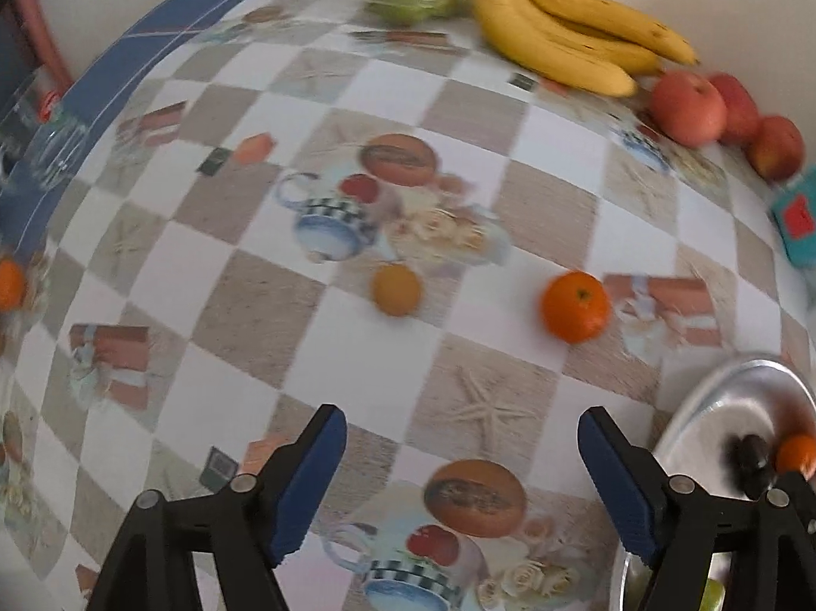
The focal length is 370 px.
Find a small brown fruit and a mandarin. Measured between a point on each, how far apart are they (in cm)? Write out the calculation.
Small brown fruit: pixel (396, 290), depth ≈ 17.3 cm
Mandarin: pixel (575, 306), depth ≈ 17.2 cm
Offset in the image plane ≈ 8.7 cm
Depth offset = 17.3 - 17.2 = 0.1 cm
Distance = √(offset in the image plane² + depth offset²) = √(8.7² + 0.1²) = 8.7 cm
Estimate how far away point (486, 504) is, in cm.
16.4
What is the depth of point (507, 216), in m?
0.214
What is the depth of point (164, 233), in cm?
18.1
